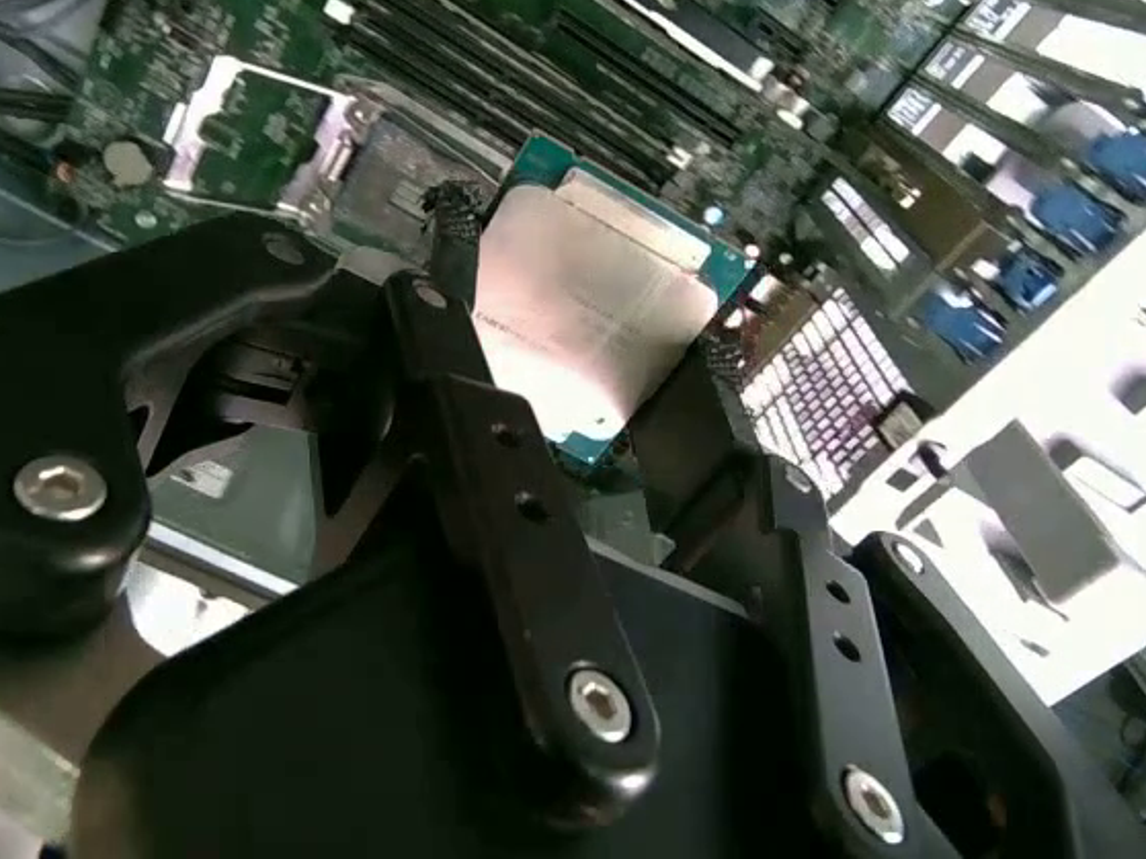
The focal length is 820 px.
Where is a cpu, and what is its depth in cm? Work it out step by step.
Position in the image: (601, 304)
Opposite edges: (481, 246), (676, 364)
Size in the image = √((676 - 481)² + (364 - 246)²) = 228 px
Physical size ≈ 4.2 cm
Depth = focal length · physical size / size in the image = 820 · 4.2 / 228 = 15.1 cm
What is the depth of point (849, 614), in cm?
9.0
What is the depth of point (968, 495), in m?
0.45
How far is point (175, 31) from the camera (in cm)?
32.3
